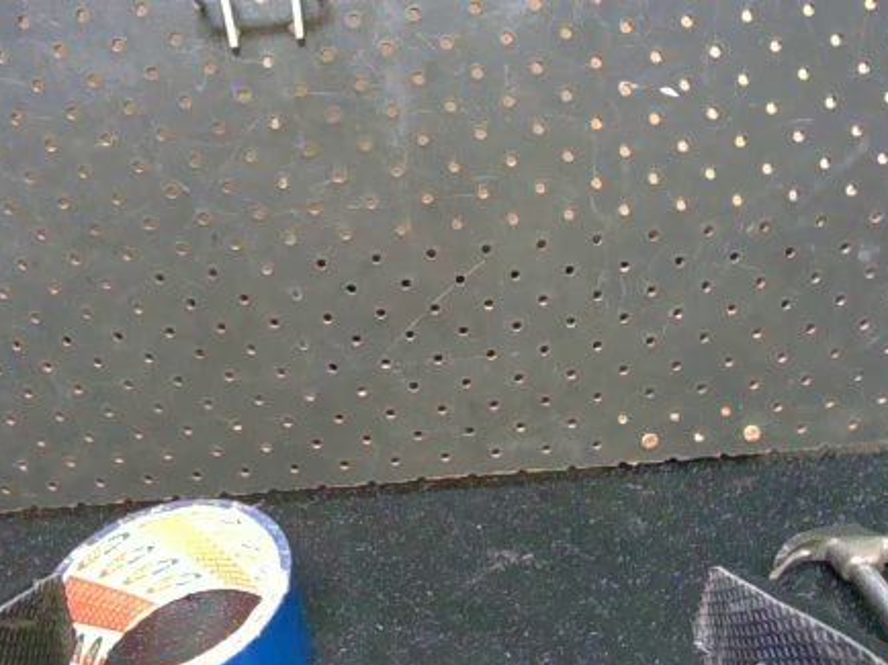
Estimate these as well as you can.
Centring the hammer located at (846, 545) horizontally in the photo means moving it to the left.
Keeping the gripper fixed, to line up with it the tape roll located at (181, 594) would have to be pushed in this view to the right.
